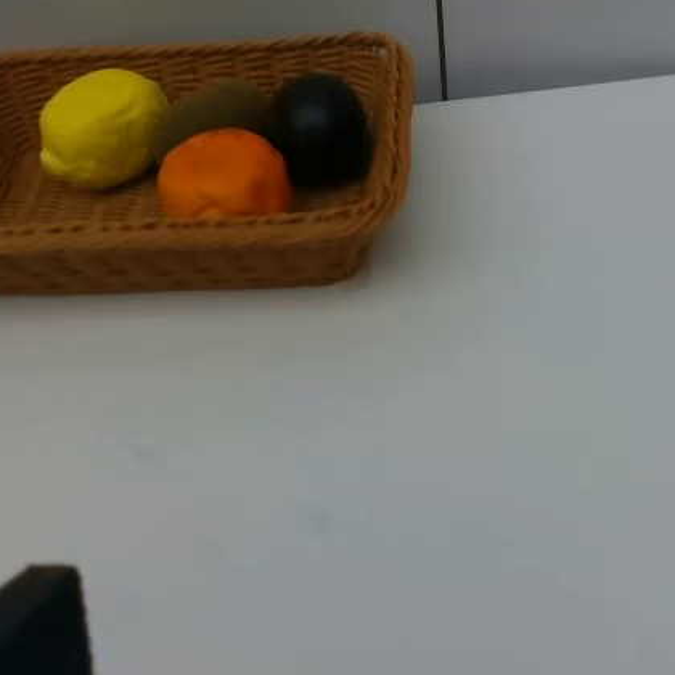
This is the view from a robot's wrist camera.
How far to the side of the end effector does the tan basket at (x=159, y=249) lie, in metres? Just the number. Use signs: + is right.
-0.124
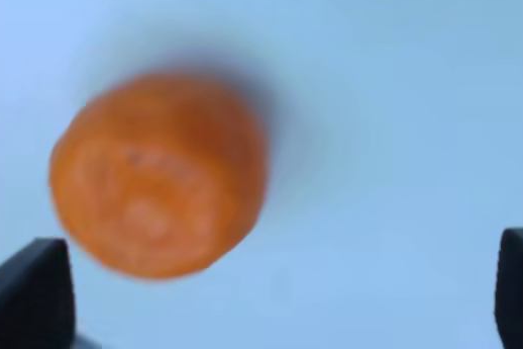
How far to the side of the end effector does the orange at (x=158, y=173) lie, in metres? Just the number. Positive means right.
-0.036
